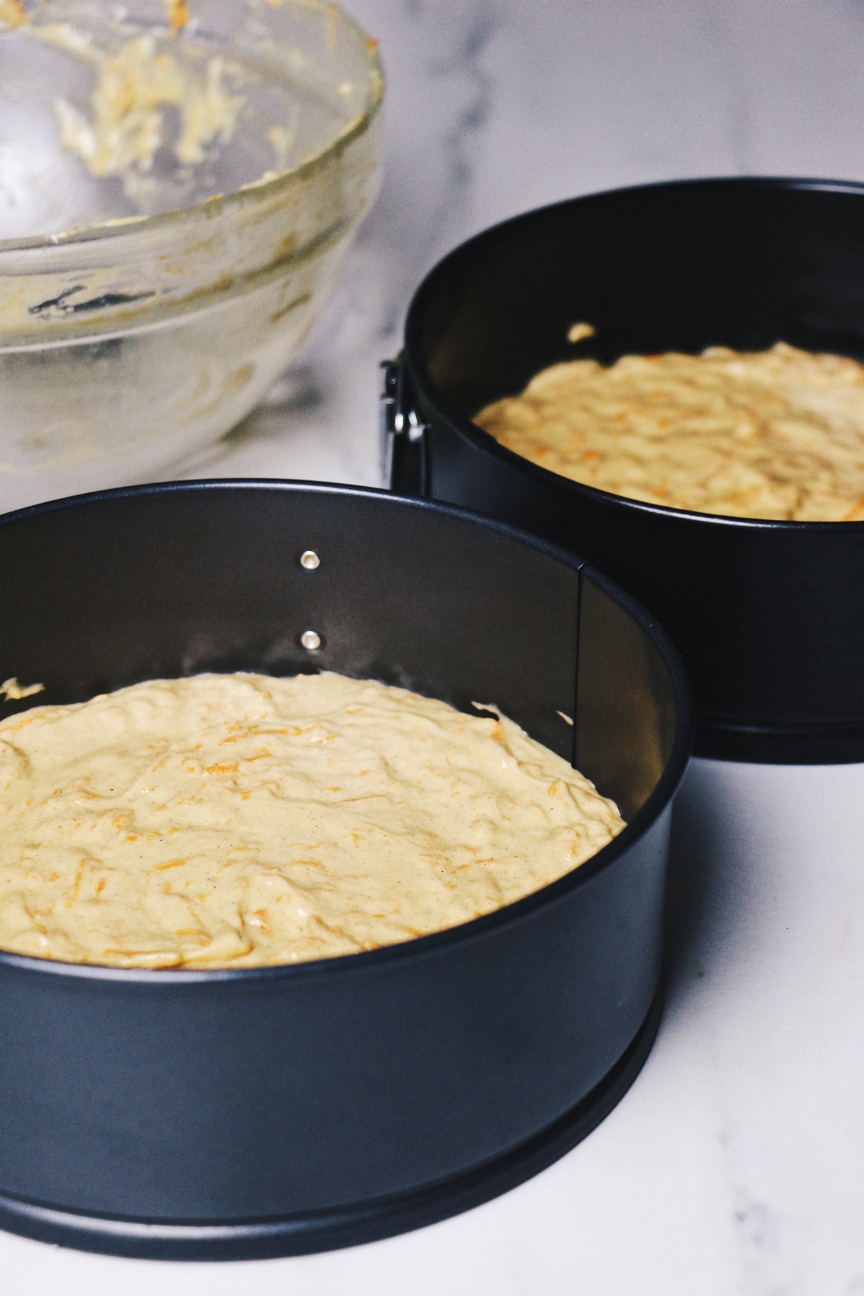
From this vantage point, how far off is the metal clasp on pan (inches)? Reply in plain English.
Maybe 27.4 inches.
